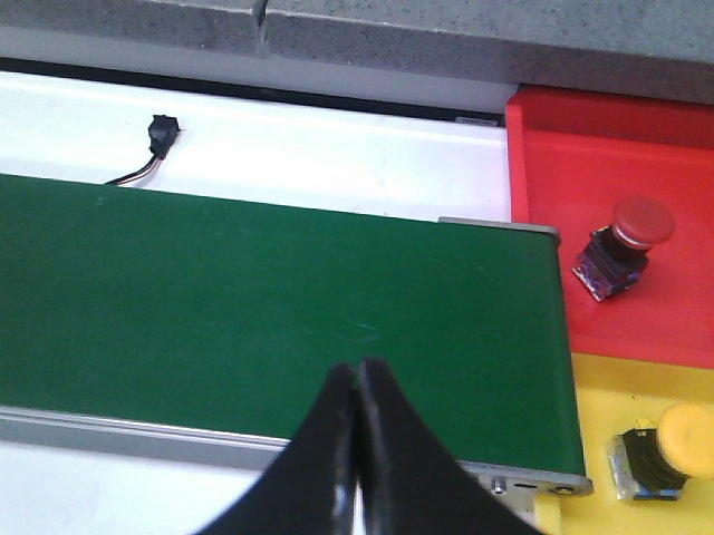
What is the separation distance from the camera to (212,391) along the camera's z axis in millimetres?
282

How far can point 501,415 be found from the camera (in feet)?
0.92

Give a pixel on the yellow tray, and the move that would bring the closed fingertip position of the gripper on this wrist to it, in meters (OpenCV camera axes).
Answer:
(624,395), offset (0.169, 0.057, 0.236)

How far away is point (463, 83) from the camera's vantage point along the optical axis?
0.47 meters

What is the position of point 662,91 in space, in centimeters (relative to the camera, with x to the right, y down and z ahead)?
(23.8, -13.0, 43.5)

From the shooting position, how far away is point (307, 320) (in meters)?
0.31

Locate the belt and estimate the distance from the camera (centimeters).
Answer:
(280, 302), 31.2 centimeters

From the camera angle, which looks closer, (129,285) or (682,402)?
(129,285)

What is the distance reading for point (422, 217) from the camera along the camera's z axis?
1.421ft

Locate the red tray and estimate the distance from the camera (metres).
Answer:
(602, 156), 0.478 metres

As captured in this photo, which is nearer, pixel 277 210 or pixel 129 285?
pixel 129 285

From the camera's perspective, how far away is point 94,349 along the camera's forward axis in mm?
293

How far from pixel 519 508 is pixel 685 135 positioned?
0.35 meters

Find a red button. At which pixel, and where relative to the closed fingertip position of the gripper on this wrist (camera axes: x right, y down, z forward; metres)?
[624, 244], offset (0.168, -0.039, 0.234)

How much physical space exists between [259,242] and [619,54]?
304 mm

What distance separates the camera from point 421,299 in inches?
12.42

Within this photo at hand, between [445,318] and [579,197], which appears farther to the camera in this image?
[579,197]

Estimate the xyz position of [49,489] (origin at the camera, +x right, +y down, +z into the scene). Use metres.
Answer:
(-0.178, 0.134, 0.315)

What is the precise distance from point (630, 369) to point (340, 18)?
32.4 cm

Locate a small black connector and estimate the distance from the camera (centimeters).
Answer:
(163,132), 45.8 centimeters

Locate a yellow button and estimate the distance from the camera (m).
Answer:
(667, 445), 0.272 m

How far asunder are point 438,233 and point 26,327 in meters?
0.24

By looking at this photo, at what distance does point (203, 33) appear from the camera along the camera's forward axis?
17.66 inches
